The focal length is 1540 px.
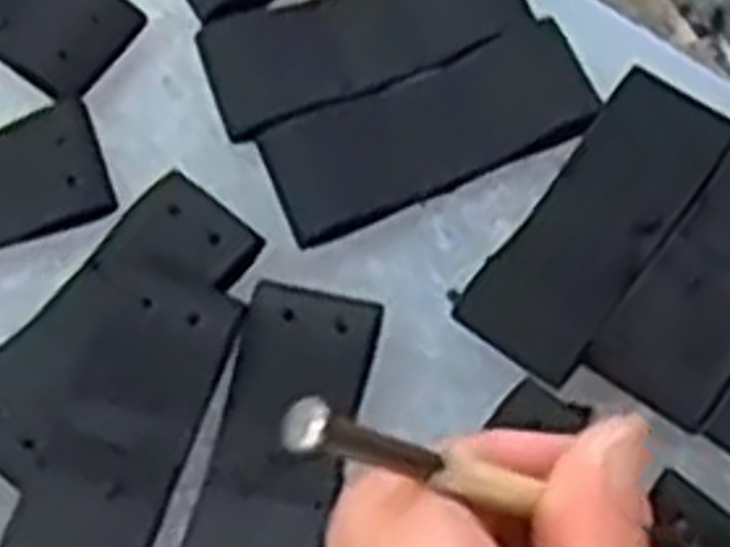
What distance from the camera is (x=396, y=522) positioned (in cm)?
21.3

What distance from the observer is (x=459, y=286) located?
0.301 meters

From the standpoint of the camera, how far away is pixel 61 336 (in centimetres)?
29.7

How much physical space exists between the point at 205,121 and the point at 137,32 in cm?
2.4

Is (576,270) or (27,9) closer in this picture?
(576,270)

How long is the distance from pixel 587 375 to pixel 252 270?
0.067 m

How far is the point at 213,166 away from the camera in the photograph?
0.313 meters

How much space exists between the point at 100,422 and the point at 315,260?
0.171 ft

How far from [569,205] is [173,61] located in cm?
9.0

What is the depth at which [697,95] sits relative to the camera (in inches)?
12.13

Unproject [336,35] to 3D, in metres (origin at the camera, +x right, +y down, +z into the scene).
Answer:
(-0.006, -0.050, 0.322)

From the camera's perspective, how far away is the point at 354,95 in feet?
1.038

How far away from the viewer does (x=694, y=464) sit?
27.8cm

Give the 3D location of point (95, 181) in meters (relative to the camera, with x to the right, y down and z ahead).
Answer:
(-0.054, -0.018, 0.311)

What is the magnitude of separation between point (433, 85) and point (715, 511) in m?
0.104

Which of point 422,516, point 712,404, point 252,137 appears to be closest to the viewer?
point 422,516

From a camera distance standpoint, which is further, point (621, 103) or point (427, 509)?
point (621, 103)

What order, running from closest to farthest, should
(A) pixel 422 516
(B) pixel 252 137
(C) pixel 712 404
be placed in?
1. (A) pixel 422 516
2. (C) pixel 712 404
3. (B) pixel 252 137

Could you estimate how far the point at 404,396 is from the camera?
11.51 inches

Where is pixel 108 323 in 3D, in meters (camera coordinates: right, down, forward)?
(-0.048, 0.009, 0.293)

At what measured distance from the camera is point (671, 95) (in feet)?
1.011

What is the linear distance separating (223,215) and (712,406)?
10.2 cm

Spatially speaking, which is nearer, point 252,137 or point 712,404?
point 712,404
